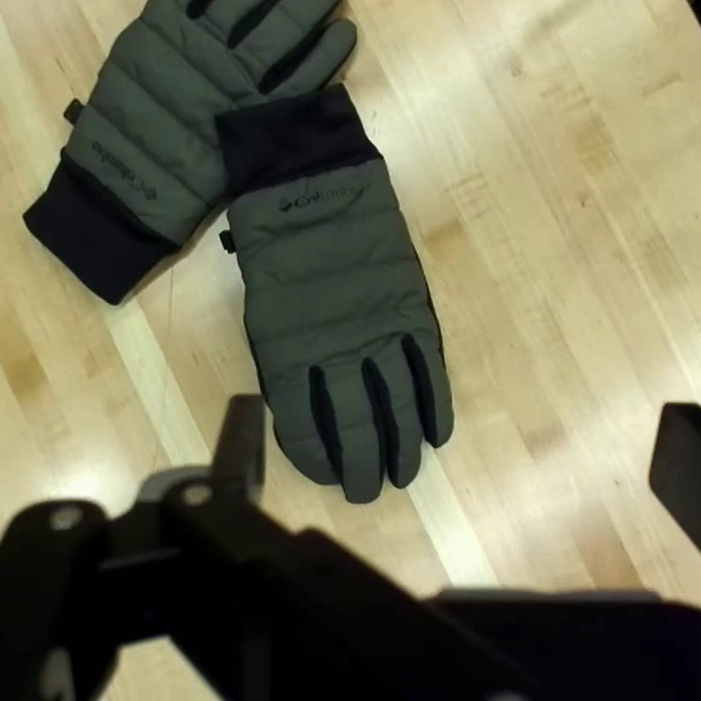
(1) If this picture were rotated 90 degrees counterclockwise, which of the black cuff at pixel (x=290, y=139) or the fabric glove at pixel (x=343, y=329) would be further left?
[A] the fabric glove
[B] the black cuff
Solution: B
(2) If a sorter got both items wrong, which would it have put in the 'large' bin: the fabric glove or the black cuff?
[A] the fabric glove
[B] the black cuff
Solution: B
